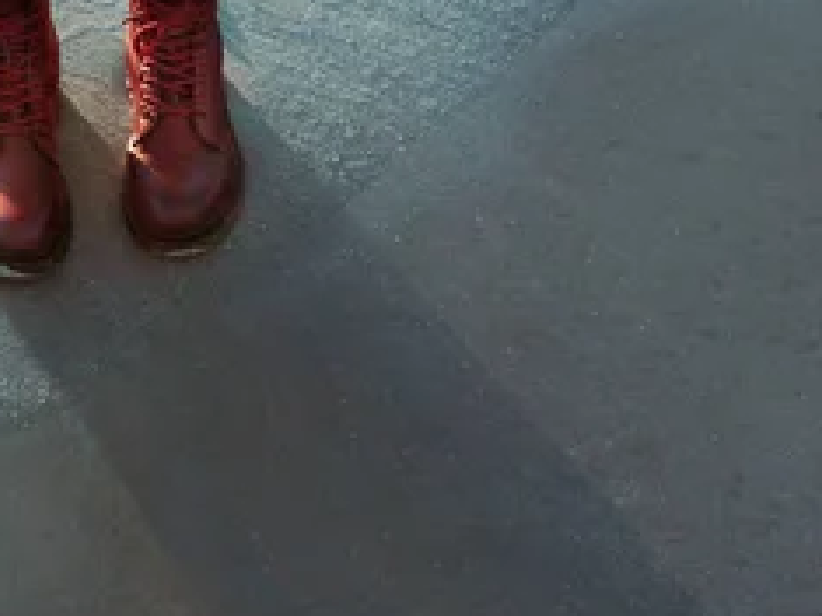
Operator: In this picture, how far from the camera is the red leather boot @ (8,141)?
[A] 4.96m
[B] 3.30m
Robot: [B]
